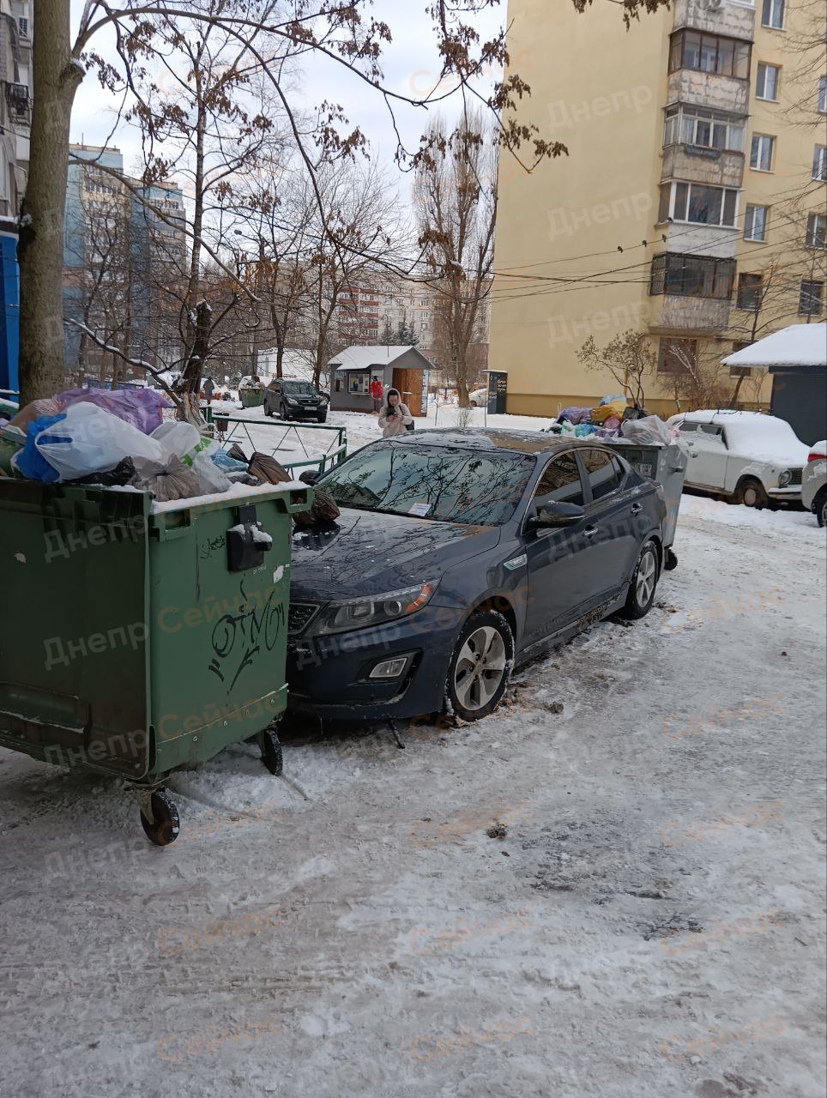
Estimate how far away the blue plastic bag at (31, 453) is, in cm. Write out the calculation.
Endpoints: (41, 416), (35, 481)
Physical size ≈ 24.2 cm
Size in pixels = sqrt((41 - 35)^2 + (481 - 416)^2) = 65 px
Focal length ≈ 870 px
Depth = focal length * physical size / size in pixels = 870 * 24.2 / 65 = 323.9 cm
